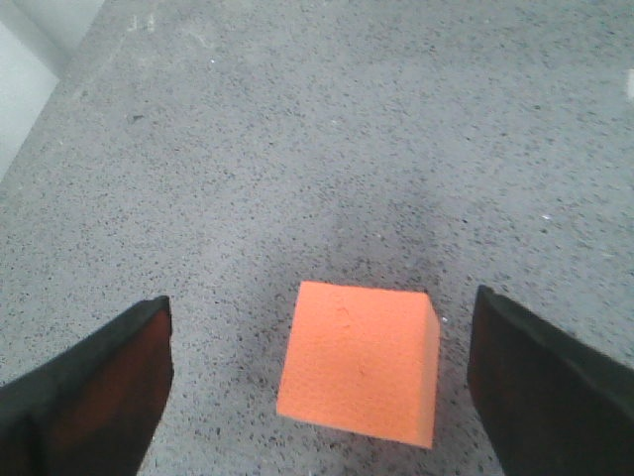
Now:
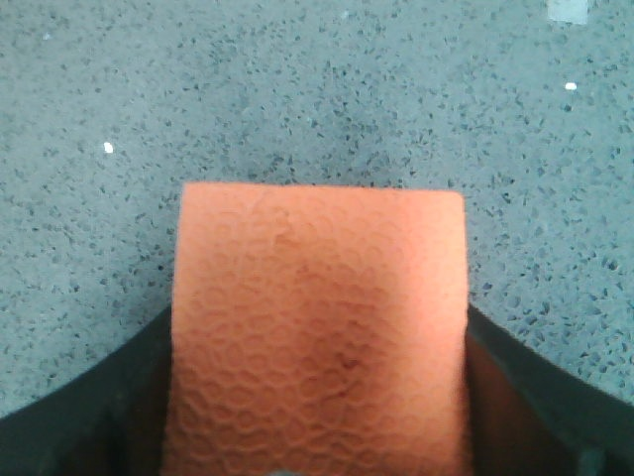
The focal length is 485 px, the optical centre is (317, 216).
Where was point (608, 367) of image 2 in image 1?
hidden
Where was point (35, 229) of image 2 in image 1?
[216, 302]
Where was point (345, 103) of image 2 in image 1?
[401, 226]
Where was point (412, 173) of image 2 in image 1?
[444, 271]
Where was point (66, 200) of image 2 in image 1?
[234, 285]
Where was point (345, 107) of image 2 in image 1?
[401, 228]
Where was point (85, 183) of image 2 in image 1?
[245, 275]
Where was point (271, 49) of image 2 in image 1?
[357, 192]
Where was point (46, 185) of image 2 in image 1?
[222, 276]
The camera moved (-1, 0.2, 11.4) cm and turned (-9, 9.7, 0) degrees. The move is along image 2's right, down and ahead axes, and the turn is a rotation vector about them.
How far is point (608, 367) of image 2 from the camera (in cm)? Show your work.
In image 1: hidden, so can't triangulate
Estimated depth ≈ 14.6 cm
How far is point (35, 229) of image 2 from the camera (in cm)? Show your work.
In image 1: (216, 302)
Lens distortion: small
With the camera's turn undone = (216, 302) rotated by (9, -9.7, 0) degrees = (129, 227)
Disparity in x = 129 - 35 = 94 px
Pixels from centre = 129 - 317 = -188 px
Depth = (focal length * move right - pixels from centre * move ahead) / disparity = (485 * (-1) - (-188) * 11.4) / 94 = (-485 - (-2143.2)) / 94 = 1658.2 / 94 = 17.6 cm
